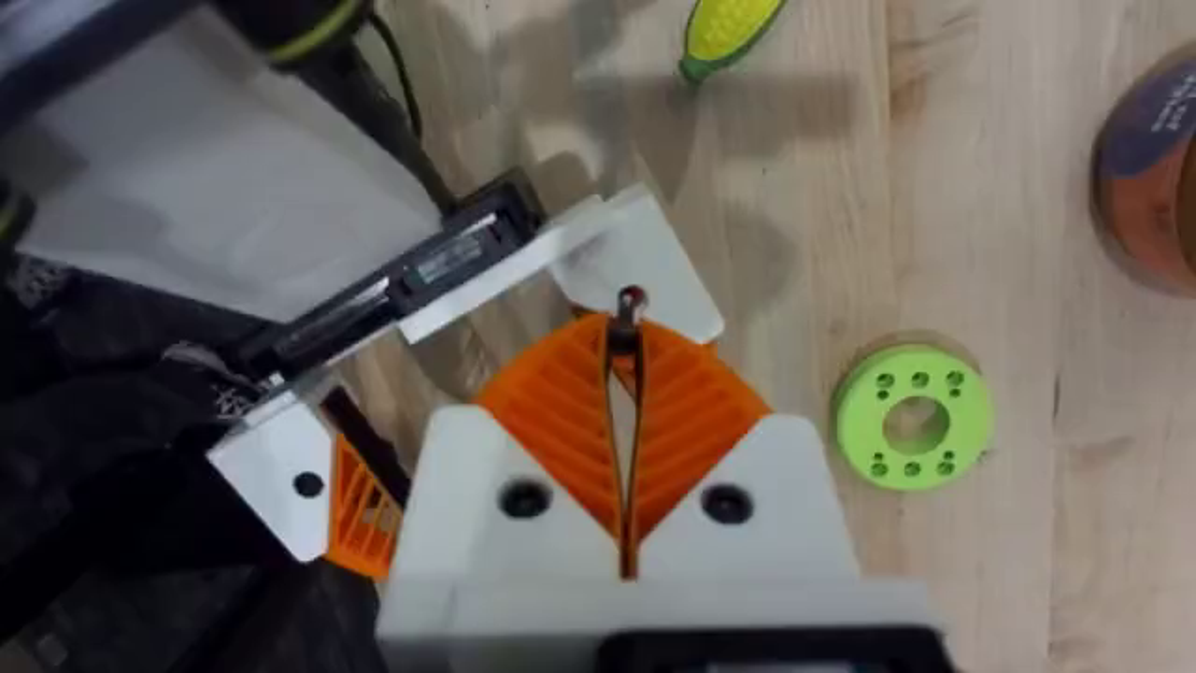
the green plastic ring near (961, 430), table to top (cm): 2.1
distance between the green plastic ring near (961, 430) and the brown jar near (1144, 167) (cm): 16.4
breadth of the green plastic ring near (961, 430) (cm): 8.7
